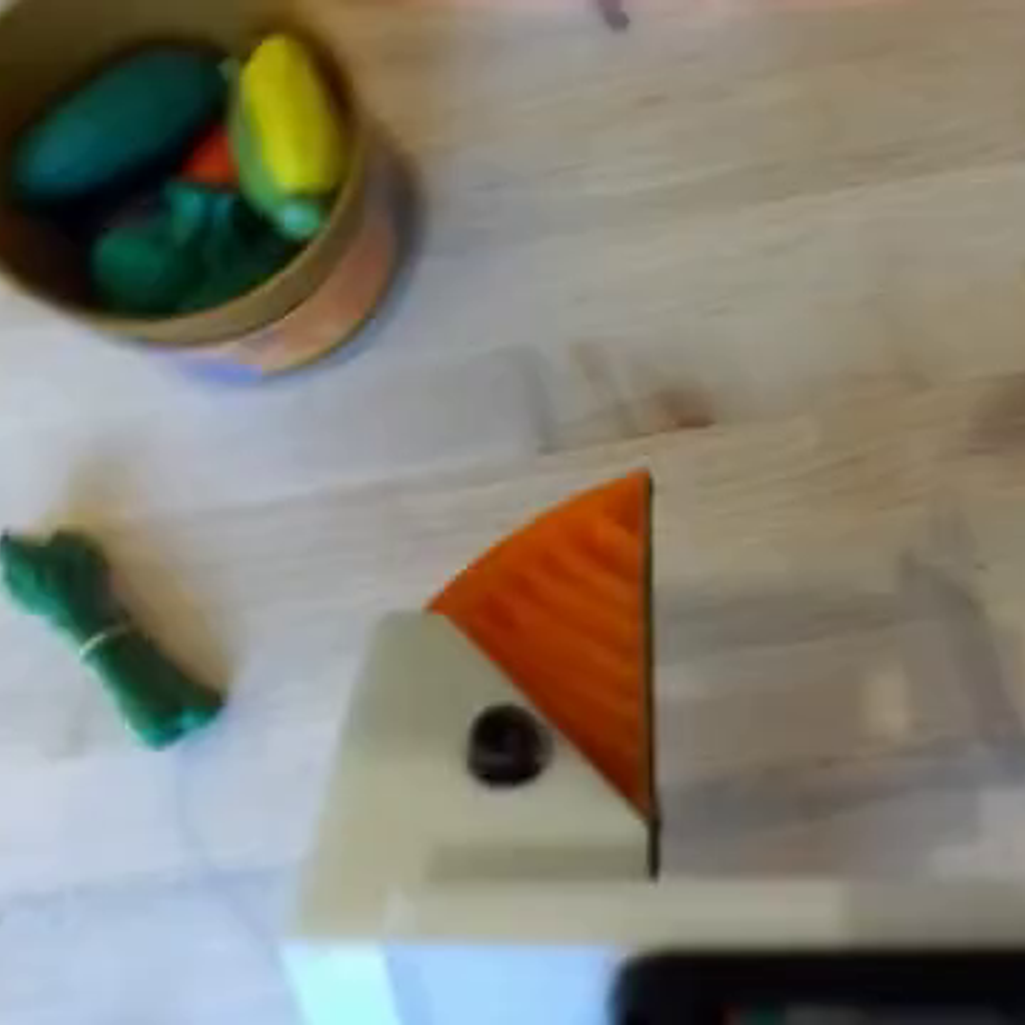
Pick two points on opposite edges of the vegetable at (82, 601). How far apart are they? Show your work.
True size ≈ 10.9 cm
Edges: (21, 533), (196, 728)
Apparent size = sqrt((196 - 21)^2 + (728 - 533)^2) = 262 px
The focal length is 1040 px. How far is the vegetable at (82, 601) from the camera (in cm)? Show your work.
Depth = focal length * true size / apparent size = 1040 * 10.9 / 262 = 43.3 cm
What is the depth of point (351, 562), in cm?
42.6
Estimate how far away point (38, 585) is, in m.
0.41
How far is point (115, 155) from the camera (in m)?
0.39
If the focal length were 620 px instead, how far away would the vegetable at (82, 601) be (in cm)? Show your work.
Depth = focal length * true size / apparent size = 620 * 10.9 / 262 = 25.8 cm
